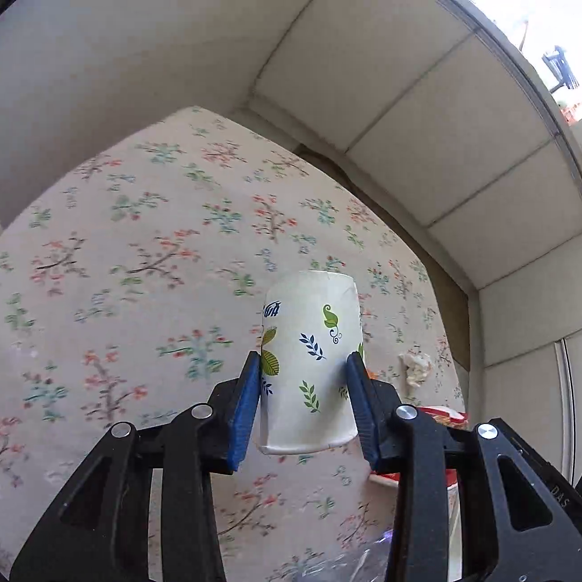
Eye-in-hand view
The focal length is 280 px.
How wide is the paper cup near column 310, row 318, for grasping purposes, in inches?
approx. 1.4 inches
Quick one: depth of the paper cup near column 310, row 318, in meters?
approx. 0.116 meters
